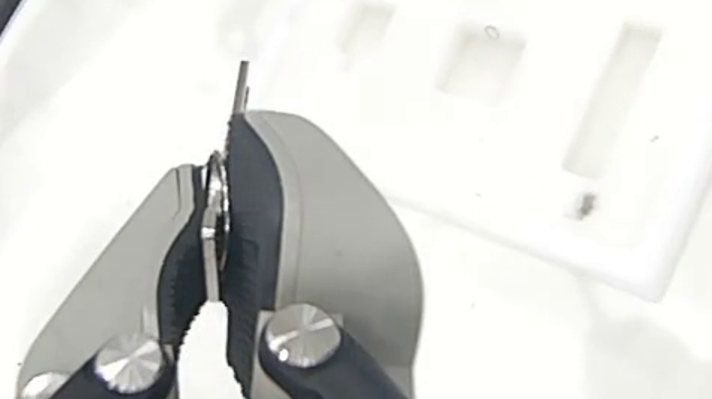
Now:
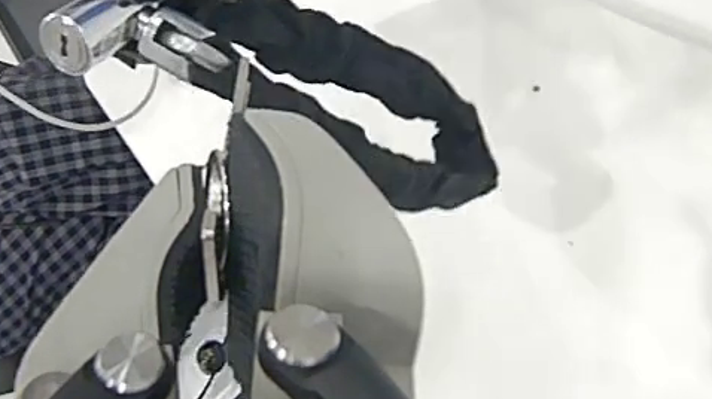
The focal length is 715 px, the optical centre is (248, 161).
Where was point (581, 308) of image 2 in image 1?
out of view
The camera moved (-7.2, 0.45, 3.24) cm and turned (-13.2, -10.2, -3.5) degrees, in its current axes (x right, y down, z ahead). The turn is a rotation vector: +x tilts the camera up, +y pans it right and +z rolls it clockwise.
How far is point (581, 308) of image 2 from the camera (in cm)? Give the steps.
Match in image 1: out of view, so can't triangulate
Estimated depth: about 44.6 cm
